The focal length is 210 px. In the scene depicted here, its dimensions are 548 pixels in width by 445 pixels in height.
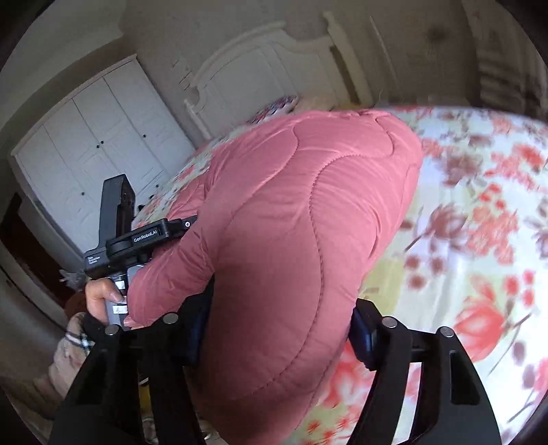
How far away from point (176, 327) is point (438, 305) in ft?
0.57

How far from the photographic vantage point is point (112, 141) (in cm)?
152.6

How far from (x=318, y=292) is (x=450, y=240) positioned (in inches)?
6.08

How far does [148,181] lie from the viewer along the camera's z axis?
6.255 ft

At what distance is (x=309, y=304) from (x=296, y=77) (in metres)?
1.33

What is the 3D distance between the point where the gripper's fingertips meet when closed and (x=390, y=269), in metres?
0.10

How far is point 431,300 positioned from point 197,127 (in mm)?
2147

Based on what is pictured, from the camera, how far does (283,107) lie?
38.43 inches

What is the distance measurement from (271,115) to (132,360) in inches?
42.54

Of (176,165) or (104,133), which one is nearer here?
(104,133)

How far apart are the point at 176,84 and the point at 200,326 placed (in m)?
2.21

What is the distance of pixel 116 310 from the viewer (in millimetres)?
192

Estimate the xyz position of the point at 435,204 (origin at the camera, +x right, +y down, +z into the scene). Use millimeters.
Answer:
(172, -21, 176)

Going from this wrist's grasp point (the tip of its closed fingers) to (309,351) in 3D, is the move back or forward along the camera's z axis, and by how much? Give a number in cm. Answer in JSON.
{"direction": "back", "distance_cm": 5.4}

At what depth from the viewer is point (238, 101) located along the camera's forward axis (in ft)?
4.47

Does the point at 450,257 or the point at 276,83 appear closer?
the point at 450,257

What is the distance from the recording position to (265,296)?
85 mm

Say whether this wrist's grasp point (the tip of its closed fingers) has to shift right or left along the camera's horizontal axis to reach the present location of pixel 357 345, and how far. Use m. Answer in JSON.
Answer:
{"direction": "right", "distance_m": 0.036}

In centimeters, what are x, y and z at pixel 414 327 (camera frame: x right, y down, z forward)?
(10.7, 7.8, 12.0)

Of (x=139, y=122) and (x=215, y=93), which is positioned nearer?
(x=215, y=93)

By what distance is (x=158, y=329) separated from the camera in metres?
0.07

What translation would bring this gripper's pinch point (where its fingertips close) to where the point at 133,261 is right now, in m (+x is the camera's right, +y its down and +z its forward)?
(-0.168, 0.007, 0.079)

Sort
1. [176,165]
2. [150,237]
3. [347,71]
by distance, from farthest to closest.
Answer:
[176,165]
[347,71]
[150,237]

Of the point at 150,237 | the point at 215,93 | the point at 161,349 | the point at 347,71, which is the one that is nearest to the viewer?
the point at 161,349

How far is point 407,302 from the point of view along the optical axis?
0.13 m

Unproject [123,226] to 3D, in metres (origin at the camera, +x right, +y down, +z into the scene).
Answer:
(-0.181, 0.001, 0.208)

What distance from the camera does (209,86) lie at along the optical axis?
53.95 inches
